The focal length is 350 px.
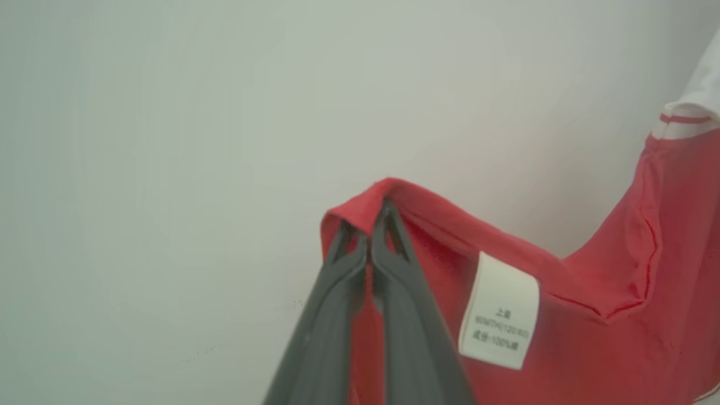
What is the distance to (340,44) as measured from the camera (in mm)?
365

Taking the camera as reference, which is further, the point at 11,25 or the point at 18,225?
the point at 11,25

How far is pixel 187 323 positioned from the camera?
284 millimetres

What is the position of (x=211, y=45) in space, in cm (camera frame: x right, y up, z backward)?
(-13.9, 14.7, -32.3)

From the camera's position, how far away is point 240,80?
33.8 cm

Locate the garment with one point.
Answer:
[657, 301]

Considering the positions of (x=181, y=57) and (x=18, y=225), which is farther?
(x=181, y=57)

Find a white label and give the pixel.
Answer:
(499, 311)

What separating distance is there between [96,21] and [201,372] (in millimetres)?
313

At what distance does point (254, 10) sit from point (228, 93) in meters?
0.08

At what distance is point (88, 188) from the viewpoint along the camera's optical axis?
28.7 cm

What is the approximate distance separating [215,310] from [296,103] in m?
0.21

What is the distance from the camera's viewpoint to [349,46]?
0.37 meters

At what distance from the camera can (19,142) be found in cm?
27.4

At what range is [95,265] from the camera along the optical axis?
9.95 inches

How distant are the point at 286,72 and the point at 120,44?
14.6 centimetres

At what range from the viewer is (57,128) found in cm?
28.4

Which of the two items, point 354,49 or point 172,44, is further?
point 354,49

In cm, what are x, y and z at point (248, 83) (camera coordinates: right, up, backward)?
(-10.9, 11.7, -34.1)
